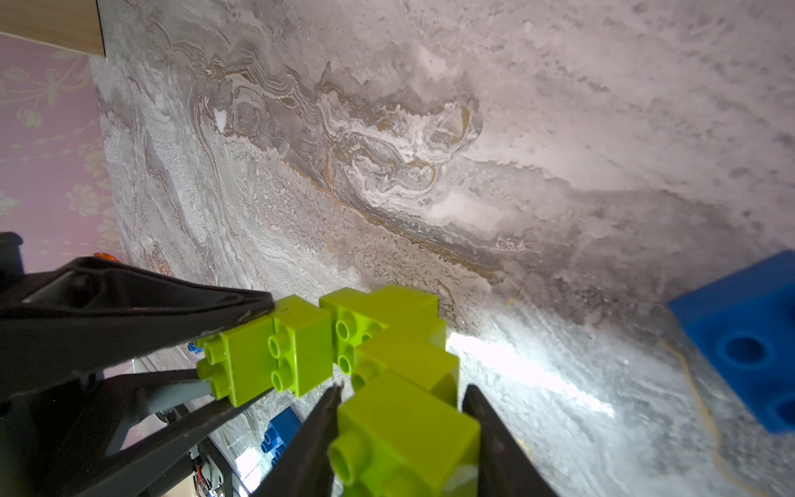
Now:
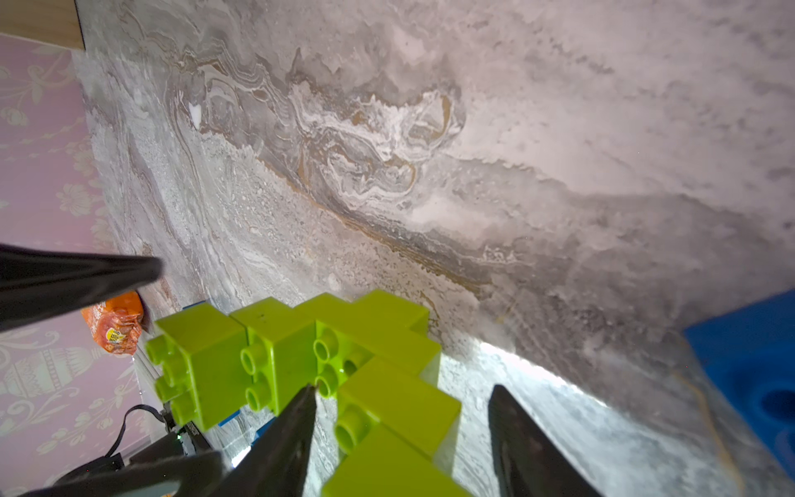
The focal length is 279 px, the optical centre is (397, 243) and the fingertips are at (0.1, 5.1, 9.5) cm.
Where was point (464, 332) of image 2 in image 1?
[478, 315]
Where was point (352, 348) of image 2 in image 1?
[370, 325]
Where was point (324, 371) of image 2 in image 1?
[345, 350]
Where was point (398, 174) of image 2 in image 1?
[419, 174]
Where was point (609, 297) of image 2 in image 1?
[606, 277]
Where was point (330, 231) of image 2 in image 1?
[352, 226]
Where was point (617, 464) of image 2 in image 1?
[614, 426]
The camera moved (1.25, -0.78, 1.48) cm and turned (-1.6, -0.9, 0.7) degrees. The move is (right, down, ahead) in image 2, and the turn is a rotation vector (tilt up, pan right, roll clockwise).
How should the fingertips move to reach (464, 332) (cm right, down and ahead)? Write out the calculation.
Same point in image 1: (478, 315)
Lens distortion: small
Without the rotation = (478, 315) rotated by (1.6, 0.9, -0.7) degrees = (483, 306)
Disparity in y = 306 - 332 = -26 px
Pixels from centre = 306 - 243 = 63 px
Depth = (focal length * move down - pixels from centre * move ahead) / disparity = (279 * (-0.78) - 63 * 1.48) / (-26) = (-217.62 - 93.24) / (-26) = -310.86 / (-26) = 12.0 cm
Right of the camera ≈ 2.9 cm
Down from the camera ≈ 3.6 cm
From the fingertips = (right, down, depth) - fingertips = (2.9, 3.6, 12.0) - (0.1, 5.1, 9.5) = (2.8, -1.5, 2.5) cm
Between the fingers? no
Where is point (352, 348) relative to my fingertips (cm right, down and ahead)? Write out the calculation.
Same point in image 1: (370, 325)
Lens distortion: small
Without the rotation = (370, 325) rotated by (1.6, 0.9, -0.7) degrees = (376, 317)
Disparity in y = 317 - 348 = -31 px
Pixels from centre = 317 - 243 = 74 px
Depth = (focal length * move down - pixels from centre * move ahead) / disparity = (279 * (-0.78) - 74 * 1.48) / (-31) = (-217.62 - 109.52) / (-31) = -327.14 / (-31) = 10.6 cm
Right of the camera ≈ -1.7 cm
Down from the camera ≈ 3.7 cm
From the fingertips = (right, down, depth) - fingertips = (-1.7, 3.7, 10.6) - (0.1, 5.1, 9.5) = (-1.8, -1.4, 1.1) cm
Between the fingers? no
